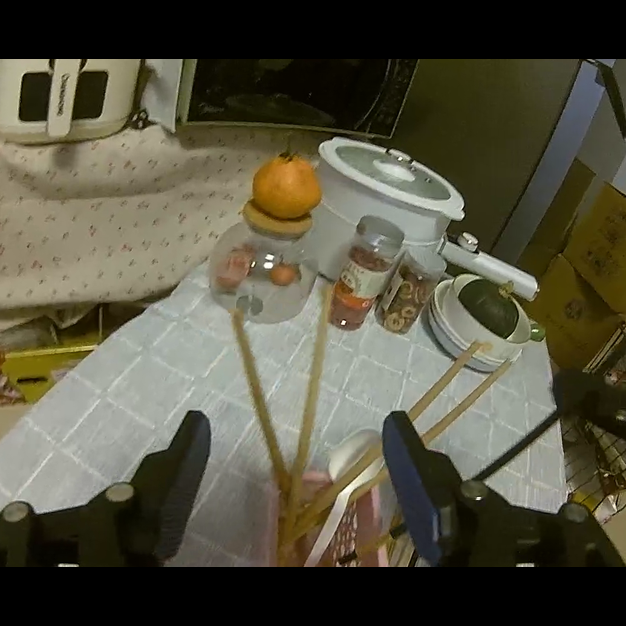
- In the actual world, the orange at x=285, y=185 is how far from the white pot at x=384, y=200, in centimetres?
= 14.1
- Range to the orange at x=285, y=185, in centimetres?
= 38.4
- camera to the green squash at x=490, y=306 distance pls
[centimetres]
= 47.8
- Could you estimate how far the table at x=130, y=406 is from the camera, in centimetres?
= 32.5
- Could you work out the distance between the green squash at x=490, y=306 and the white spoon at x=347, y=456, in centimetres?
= 35.6
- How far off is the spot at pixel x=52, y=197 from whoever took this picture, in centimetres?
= 42.9
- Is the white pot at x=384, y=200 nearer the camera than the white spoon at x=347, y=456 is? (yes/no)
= No.
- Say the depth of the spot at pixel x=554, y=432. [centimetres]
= 46.5
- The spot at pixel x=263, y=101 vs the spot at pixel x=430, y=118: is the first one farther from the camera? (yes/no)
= No.
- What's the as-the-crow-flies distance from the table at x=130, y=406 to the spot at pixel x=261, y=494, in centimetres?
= 15.3
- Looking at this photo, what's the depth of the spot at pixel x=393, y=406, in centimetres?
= 42.6
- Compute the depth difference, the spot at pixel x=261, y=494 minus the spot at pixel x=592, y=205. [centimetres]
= -60.8
